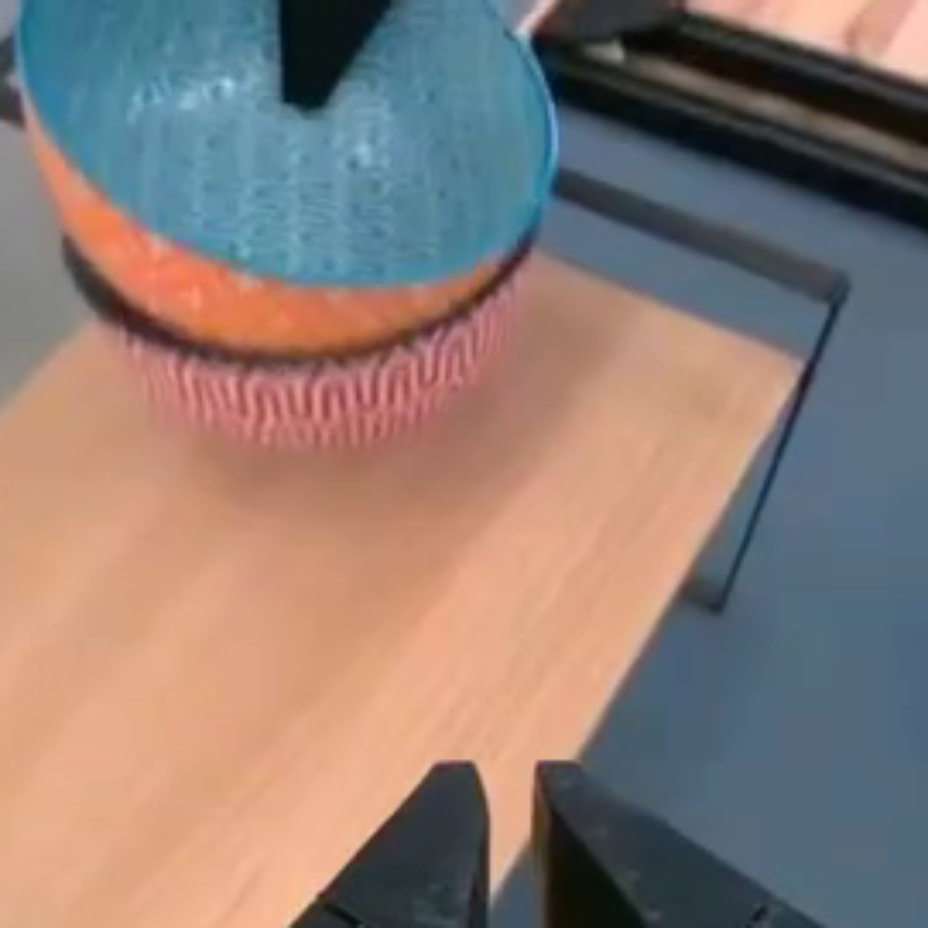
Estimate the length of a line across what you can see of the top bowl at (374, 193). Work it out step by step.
Real size: about 12.0 cm
Opposite edges: (49, 140), (556, 140)
Apparent size = 556 - 49 = 507 px
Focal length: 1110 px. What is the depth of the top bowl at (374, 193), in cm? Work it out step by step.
Distance from the camera = focal length * real size / apparent size = 1110 * 12.0 / 507 = 26.3 cm
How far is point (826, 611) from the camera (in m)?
0.454
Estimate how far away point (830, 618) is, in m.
0.452
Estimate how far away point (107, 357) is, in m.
0.330
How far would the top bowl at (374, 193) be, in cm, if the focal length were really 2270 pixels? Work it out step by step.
Distance from the camera = focal length * real size / apparent size = 2270 * 12.0 / 507 = 53.7 cm
